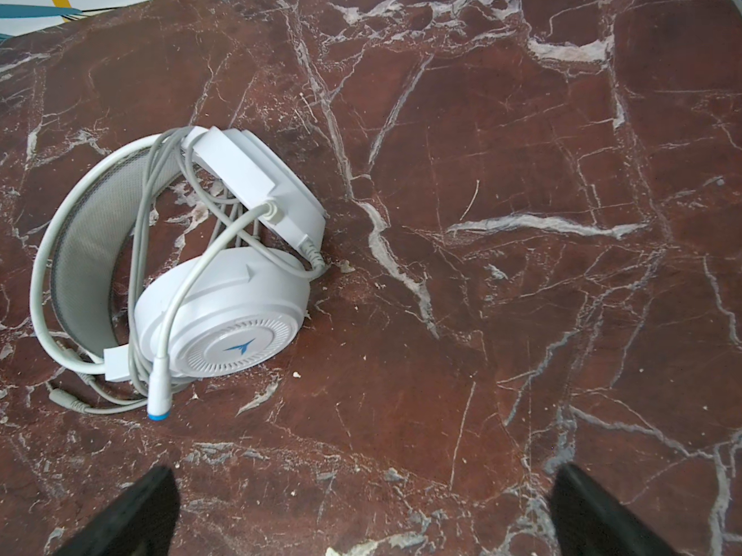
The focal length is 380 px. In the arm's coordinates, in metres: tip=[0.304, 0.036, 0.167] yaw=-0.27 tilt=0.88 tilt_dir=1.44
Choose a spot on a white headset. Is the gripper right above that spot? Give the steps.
White headset: at (221, 311)
Where the gripper would land: (399, 455)
Offset right in the picture ~ -0.079 m
Offset up in the picture ~ 0.065 m
Picture right, in the arm's axes = (cos(yaw), sin(yaw)) = (cos(-0.27), sin(-0.27)) = (0.964, -0.267)
Picture up, in the arm's axes = (-sin(yaw), cos(yaw)) = (0.267, 0.964)
Move = offset right * picture right + offset up * picture up = -0.079 * (0.964, -0.267) + 0.065 * (0.267, 0.964) = (-0.059, 0.084) m
New position = tip + move = (0.304, 0.036) + (-0.059, 0.084) = (0.245, 0.120) m
Length of the move = sqrt((-0.059)**2 + 0.084**2) = 0.103 m
Lined up (within 0.02 m)? 0.103 >= 0.02, so no
